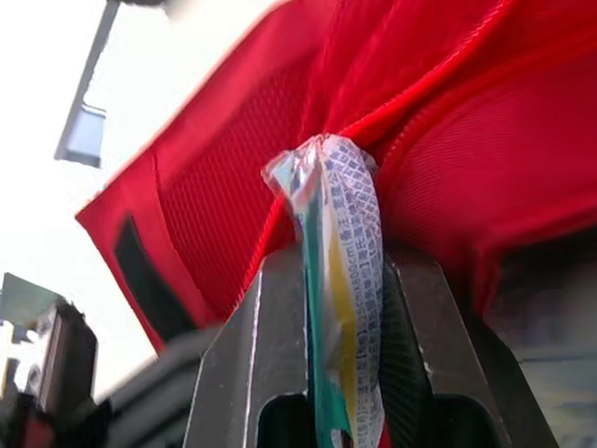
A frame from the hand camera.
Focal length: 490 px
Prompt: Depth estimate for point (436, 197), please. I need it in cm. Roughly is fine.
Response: 8

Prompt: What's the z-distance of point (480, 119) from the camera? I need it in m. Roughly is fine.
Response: 0.08

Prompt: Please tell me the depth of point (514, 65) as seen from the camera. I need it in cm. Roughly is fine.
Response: 8

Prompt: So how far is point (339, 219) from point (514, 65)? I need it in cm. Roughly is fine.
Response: 4

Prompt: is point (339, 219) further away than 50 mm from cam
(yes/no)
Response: Yes

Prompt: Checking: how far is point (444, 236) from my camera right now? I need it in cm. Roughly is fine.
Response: 9

